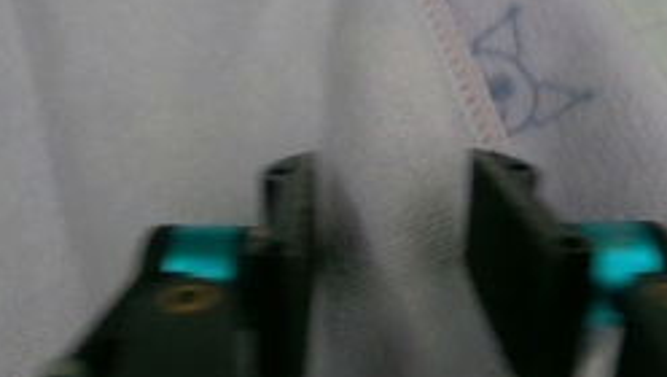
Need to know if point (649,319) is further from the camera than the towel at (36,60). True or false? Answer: false
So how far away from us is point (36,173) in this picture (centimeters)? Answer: 13.1 cm
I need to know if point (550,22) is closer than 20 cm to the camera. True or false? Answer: true
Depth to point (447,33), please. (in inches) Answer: 4.5 in
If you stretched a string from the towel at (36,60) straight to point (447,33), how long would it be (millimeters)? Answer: 103 mm
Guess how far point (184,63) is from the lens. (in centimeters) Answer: 13.6 cm
